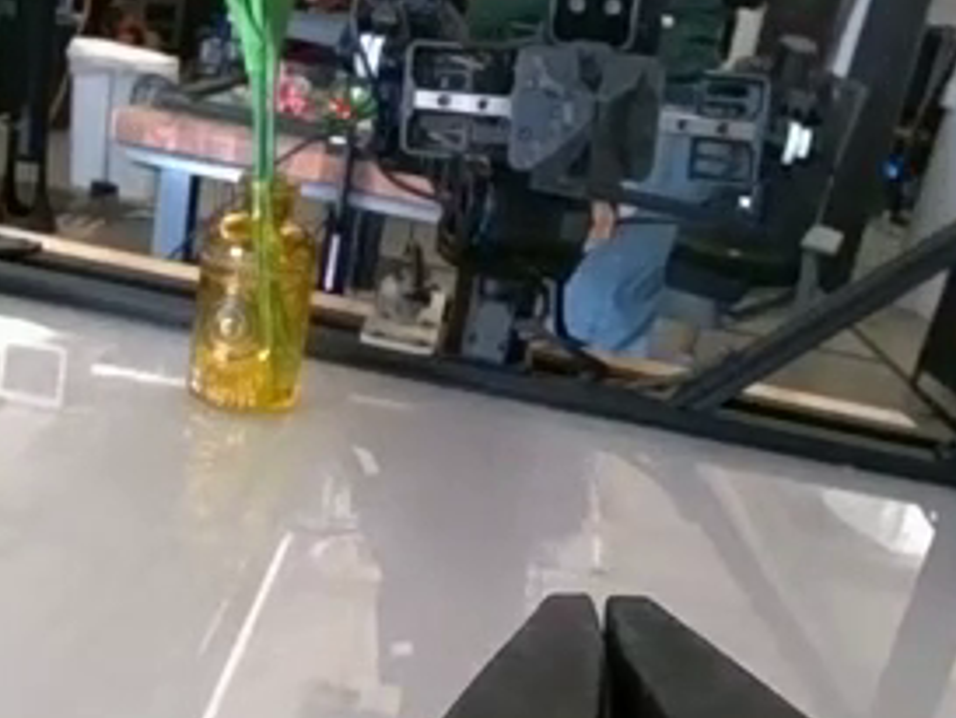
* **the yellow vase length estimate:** 122 millimeters
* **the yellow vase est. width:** 61 millimeters
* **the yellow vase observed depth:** 614 millimeters
